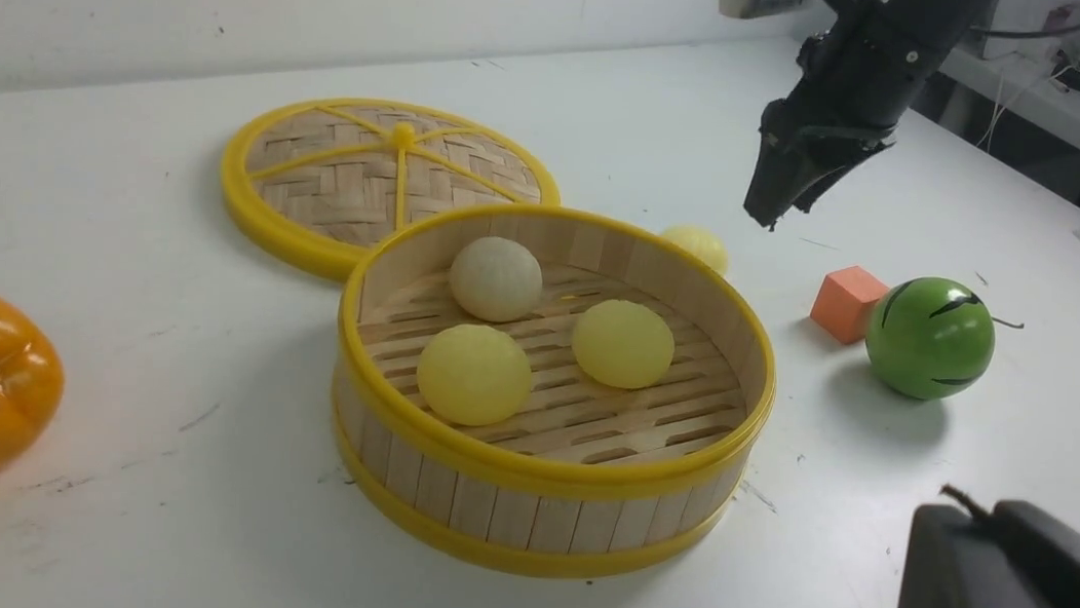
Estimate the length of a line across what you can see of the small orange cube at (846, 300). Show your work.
True span ≈ 5.3 cm
Endpoints: (830, 334), (863, 269)
Span in pixels = sqrt((863 - 830)^2 + (334 - 269)^2) = 73 px
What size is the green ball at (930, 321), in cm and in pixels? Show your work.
True span ≈ 7.7 cm
Endpoints: (930, 277), (930, 399)
Span in pixels = 399 - 277 = 122 px
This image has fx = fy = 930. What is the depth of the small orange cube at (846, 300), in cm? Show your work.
Depth = focal length * true span / span in pixels = 930 * 5.3 / 73 = 67.5 cm
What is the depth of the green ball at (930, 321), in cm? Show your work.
Depth = focal length * true span / span in pixels = 930 * 7.7 / 122 = 58.7 cm
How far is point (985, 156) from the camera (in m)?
1.051
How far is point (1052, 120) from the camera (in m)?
1.342
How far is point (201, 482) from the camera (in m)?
0.429
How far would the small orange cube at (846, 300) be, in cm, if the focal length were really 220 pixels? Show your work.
Depth = focal length * true span / span in pixels = 220 * 5.3 / 73 = 16.0 cm
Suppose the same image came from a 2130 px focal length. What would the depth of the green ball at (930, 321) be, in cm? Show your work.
Depth = focal length * true span / span in pixels = 2130 * 7.7 / 122 = 134.4 cm
